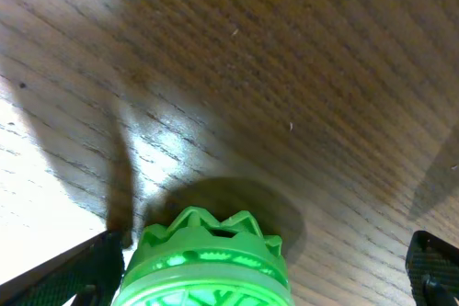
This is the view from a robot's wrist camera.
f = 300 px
Which direction and how far sideways to align the fingertips with the green ridged plastic toy? left: 0.5 in
